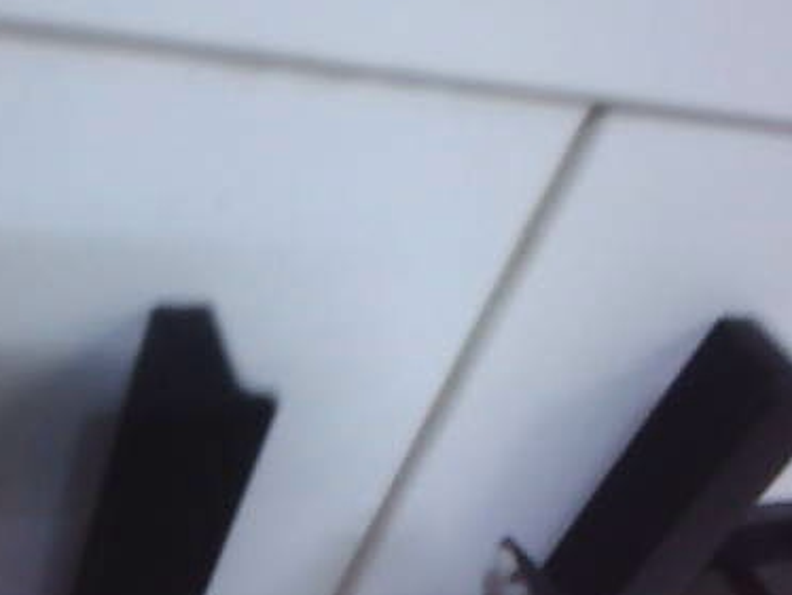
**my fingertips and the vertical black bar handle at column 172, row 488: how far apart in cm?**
0.8 centimeters

